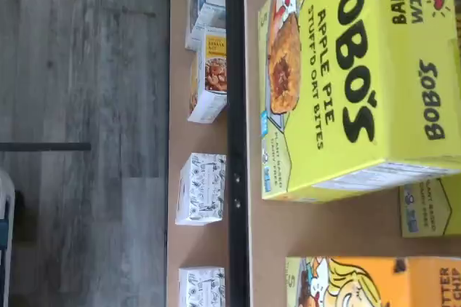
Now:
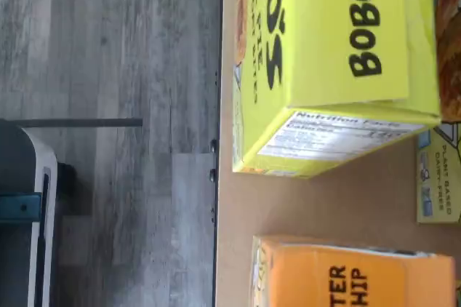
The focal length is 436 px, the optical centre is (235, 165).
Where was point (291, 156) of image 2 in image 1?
[338, 187]
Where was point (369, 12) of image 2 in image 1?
[433, 97]
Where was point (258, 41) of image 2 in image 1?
[326, 104]
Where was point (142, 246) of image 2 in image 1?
[92, 271]
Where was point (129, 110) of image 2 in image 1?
[76, 135]
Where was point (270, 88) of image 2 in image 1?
[352, 142]
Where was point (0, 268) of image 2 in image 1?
out of view
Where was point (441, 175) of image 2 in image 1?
[425, 200]
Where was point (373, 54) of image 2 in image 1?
[438, 125]
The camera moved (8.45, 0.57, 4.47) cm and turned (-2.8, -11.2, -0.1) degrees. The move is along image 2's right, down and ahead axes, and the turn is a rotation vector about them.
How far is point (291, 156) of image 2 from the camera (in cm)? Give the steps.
In image 1: (338, 187)
Lens distortion: small
Without the rotation = (338, 187) rotated by (2.8, 11.2, 0.1) degrees = (433, 167)
Disparity in x = 433 − 291 = 142 px
Pixels from centre = 433 − 235 = 198 px
Depth = (focal length × move right − pixels from centre × move ahead) ÷ disparity = (436 × 8.45 − 198 × 4.47) ÷ 142 = (3684.2 − 885.06) ÷ 142 = 2799.14 ÷ 142 = 19.7 cm
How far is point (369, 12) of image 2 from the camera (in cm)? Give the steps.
In image 1: (433, 97)
Lens distortion: small
Without the rotation = (433, 97) rotated by (2.8, 11.2, 0.1) degrees = (550, 66)
Disparity in x = 550 − 369 = 181 px
Pixels from centre = 550 − 235 = 315 px
Depth = (focal length × move right − pixels from centre × move ahead) ÷ disparity = (436 × 8.45 − 315 × 4.47) ÷ 181 = (3684.2 − 1408.05) ÷ 181 = 2276.15 ÷ 181 = 12.6 cm
